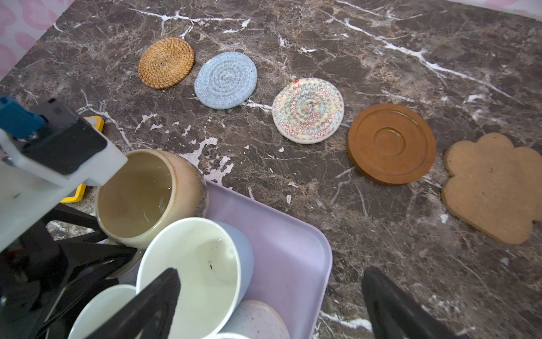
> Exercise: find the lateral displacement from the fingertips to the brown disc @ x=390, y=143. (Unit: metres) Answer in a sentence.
The lateral offset of the brown disc @ x=390, y=143 from the gripper fingertips is 0.167 metres right.
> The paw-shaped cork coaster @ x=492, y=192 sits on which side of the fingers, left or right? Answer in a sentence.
To bring the tool in line with the paw-shaped cork coaster @ x=492, y=192, nudge it right.
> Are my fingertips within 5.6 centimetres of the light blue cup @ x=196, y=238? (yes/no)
no
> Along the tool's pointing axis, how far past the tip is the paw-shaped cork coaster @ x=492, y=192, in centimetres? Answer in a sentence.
Looking down the gripper's axis, the fingertips are behind the paw-shaped cork coaster @ x=492, y=192 by 12.7 centimetres.
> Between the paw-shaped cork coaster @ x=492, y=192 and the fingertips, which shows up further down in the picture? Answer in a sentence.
In the picture, the fingertips appear further down.
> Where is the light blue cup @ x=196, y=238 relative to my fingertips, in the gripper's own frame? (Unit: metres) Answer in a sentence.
The TCP reaches the light blue cup @ x=196, y=238 after a tool-frame translation of 0.072 metres left, 0.059 metres down and 0.083 metres forward.
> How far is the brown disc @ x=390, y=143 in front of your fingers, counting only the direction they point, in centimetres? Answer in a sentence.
The remaining forward travel before the fingers are even with the brown disc @ x=390, y=143 is 18.2 centimetres.
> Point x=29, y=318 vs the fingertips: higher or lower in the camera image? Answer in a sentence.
Point x=29, y=318 is lower in the camera image.
